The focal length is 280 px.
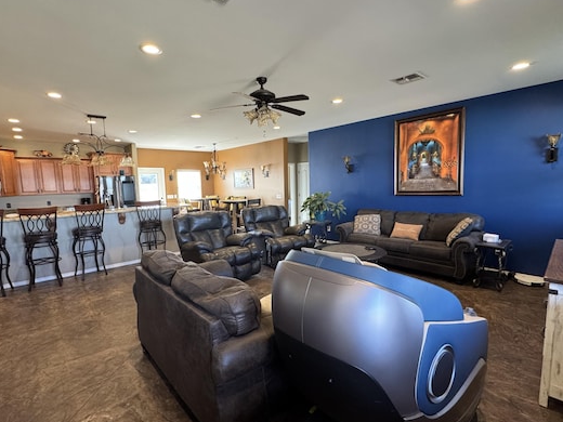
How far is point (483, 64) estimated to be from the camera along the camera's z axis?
3.12 m

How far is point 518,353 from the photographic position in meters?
2.40

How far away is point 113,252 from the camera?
5141 millimetres

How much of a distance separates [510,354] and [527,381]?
13.2 inches

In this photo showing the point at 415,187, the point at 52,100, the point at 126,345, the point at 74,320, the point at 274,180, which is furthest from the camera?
the point at 274,180

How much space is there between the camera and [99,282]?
4260 mm

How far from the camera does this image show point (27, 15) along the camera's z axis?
1907mm

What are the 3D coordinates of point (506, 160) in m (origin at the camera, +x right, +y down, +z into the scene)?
(3.30, -0.74, 4.25)

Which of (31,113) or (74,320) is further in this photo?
(31,113)

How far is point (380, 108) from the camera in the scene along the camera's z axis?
193 inches

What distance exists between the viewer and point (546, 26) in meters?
2.38

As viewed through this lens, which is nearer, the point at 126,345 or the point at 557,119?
the point at 126,345

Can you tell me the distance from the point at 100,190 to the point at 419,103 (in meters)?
7.62

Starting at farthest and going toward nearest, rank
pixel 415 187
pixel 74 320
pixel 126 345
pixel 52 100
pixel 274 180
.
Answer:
pixel 274 180, pixel 415 187, pixel 52 100, pixel 74 320, pixel 126 345

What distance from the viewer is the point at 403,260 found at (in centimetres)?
456

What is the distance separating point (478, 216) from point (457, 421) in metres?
3.81

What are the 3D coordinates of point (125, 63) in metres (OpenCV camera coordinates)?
(-1.55, -1.46, 2.71)

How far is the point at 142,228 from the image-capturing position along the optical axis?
17.2ft

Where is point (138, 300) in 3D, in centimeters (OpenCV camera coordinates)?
(-125, 77, 236)

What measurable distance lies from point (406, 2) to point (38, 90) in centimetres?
409

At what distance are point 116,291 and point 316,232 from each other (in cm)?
460

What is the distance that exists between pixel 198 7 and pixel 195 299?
6.39 feet
